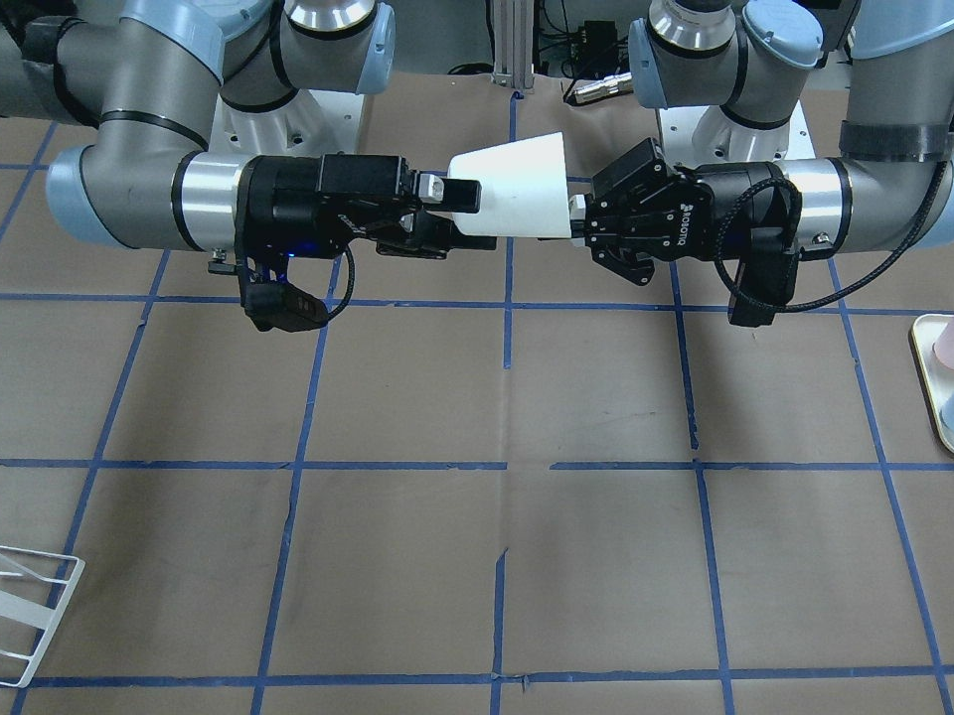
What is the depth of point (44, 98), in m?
0.53
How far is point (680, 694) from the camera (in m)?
0.73
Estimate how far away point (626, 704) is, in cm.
72.3
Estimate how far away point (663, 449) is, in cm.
87.0
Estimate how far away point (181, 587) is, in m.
0.77
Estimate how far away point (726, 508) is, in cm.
83.6
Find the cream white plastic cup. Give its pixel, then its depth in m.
(525, 194), 0.481 m
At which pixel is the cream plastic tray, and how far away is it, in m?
(937, 379), 0.939 m
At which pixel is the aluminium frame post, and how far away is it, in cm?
(512, 20), 109.2 cm
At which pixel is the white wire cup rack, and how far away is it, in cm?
(59, 594), 74.6 cm
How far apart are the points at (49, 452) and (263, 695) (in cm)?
40.6
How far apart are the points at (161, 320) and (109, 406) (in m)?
0.13
